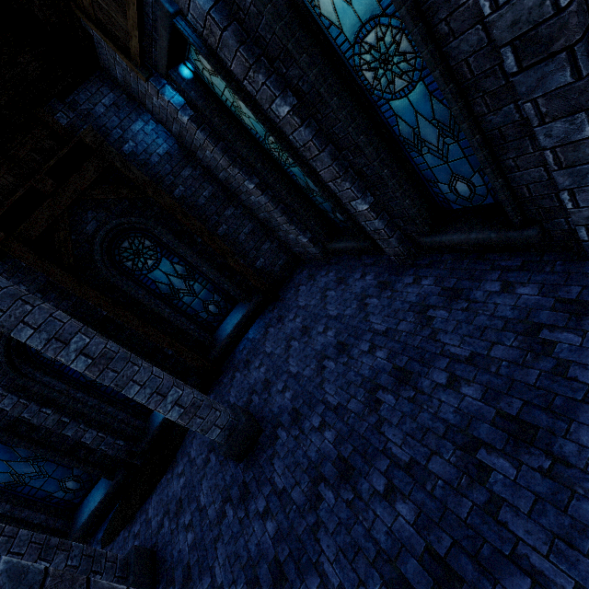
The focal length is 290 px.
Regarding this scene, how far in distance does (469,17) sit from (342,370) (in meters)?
4.59

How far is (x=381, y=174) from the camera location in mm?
4367

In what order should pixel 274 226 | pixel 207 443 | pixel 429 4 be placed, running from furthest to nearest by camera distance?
pixel 274 226 > pixel 207 443 > pixel 429 4

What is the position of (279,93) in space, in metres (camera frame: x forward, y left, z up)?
(4.16, 0.21, 2.84)

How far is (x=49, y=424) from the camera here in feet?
23.8

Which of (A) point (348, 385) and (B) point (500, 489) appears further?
(A) point (348, 385)

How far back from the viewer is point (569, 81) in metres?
2.17

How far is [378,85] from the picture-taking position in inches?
143

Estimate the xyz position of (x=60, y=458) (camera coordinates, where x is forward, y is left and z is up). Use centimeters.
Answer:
(727, 578, -406)

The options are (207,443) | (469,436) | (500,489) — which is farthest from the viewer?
(207,443)

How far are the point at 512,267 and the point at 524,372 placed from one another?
1606 millimetres

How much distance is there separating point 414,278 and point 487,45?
343 cm

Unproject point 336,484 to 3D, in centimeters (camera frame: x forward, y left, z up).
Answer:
(391, -56, -253)

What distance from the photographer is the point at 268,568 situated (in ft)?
12.6

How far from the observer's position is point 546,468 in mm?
2592

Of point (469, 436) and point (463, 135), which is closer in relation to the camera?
point (469, 436)

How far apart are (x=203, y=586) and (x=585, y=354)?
585cm

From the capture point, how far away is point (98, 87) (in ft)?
23.0

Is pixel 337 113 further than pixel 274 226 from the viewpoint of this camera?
No

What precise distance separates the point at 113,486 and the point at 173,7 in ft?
33.7

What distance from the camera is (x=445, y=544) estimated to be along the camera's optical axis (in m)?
2.75

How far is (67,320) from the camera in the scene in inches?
170

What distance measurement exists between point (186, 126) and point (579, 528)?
8504 mm
